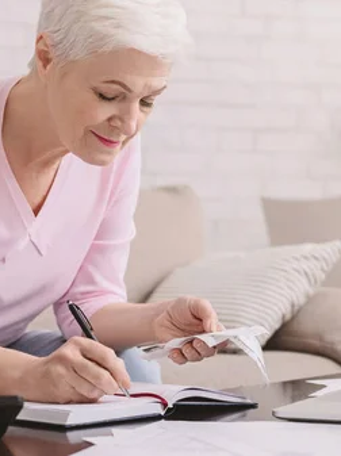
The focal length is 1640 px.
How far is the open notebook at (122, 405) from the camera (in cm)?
216.2
